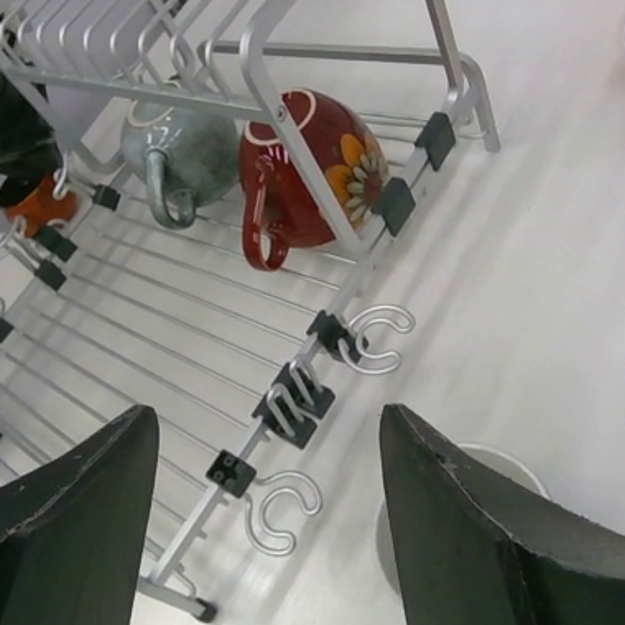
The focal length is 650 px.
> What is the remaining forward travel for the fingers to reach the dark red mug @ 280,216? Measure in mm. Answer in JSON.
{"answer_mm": 280}
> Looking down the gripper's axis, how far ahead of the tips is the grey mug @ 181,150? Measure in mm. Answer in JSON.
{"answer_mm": 356}
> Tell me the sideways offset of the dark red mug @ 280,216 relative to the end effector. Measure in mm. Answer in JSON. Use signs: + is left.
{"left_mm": -3}
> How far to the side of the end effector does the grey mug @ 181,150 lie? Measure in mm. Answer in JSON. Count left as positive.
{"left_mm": 75}
